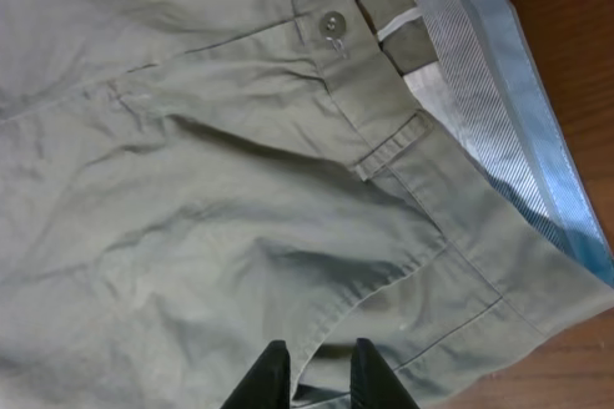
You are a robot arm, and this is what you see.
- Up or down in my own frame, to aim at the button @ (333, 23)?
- Up
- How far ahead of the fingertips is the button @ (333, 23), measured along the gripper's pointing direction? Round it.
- 18 cm
